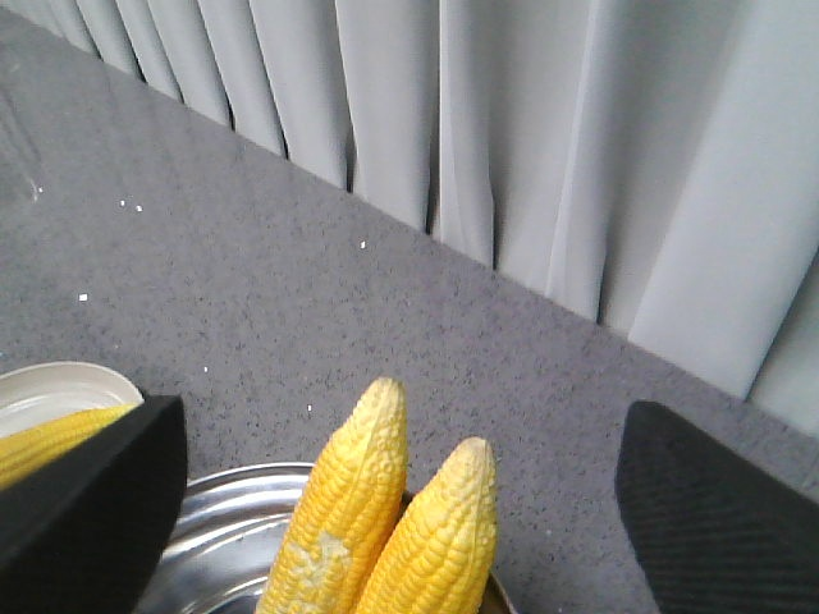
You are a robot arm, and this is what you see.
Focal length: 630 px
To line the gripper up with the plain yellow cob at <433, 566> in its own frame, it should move 0.011 m to the right and 0.113 m down.
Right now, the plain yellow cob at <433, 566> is 0.142 m from the gripper tips.
